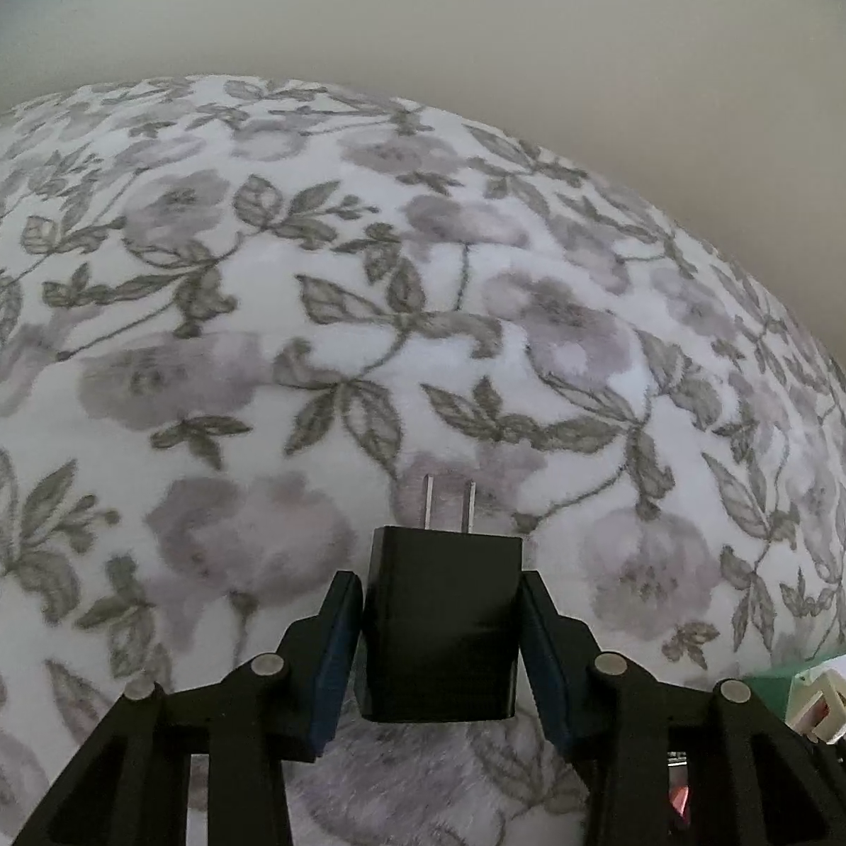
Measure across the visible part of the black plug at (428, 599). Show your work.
True span ≈ 3.7 cm
Endpoints: (365, 596), (515, 605)
Span in pixels = sqrt((515 - 365)^2 + (605 - 596)^2) = 150 px
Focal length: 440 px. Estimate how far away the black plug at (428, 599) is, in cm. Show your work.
Distance from the camera = focal length * true span / span in pixels = 440 * 3.7 / 150 = 10.9 cm
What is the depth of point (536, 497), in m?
0.158
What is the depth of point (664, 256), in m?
0.239
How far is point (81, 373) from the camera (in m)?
0.120
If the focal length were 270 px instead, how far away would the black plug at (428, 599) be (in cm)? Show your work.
Distance from the camera = focal length * true span / span in pixels = 270 * 3.7 / 150 = 6.7 cm
